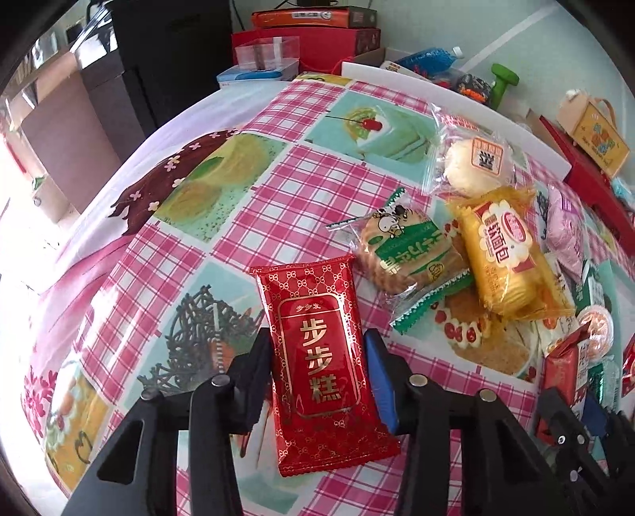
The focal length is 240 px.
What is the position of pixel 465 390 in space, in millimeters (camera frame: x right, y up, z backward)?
(85, -66, -109)

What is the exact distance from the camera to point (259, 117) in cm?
21.1

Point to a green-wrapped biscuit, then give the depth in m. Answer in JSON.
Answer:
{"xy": [401, 254], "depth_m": 0.123}

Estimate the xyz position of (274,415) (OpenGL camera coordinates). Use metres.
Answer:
(-0.019, -0.065, -0.097)

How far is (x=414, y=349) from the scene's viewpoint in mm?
121

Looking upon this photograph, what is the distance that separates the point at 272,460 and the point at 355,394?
2.20 inches

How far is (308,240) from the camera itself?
15.2 centimetres

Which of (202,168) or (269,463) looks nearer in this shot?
(269,463)

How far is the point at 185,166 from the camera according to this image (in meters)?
0.186

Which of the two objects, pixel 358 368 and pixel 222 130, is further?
pixel 222 130

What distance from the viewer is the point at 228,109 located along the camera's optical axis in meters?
0.235

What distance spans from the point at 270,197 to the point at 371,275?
0.305 ft

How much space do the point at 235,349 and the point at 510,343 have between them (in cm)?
17.2

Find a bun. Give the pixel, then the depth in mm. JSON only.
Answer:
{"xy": [472, 163], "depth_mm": 145}

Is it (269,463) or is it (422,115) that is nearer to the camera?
(269,463)

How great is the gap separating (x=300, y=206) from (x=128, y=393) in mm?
170

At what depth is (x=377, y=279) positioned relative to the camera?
129 millimetres

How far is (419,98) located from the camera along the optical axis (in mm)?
234

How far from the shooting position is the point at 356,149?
19.1 cm
